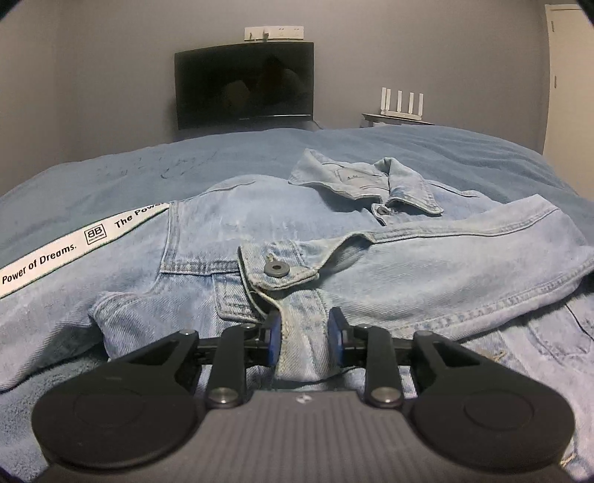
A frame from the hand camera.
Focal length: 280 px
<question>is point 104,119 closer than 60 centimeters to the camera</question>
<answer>No</answer>
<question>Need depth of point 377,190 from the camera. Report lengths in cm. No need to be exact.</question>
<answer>Around 36 centimeters</answer>
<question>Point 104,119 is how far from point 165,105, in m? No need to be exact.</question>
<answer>Around 0.44 meters</answer>
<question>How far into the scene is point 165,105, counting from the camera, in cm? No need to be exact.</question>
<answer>Around 134 centimeters</answer>
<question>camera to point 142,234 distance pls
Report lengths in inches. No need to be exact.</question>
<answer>Around 9 inches</answer>
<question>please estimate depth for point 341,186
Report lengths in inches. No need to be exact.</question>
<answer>Around 13 inches</answer>
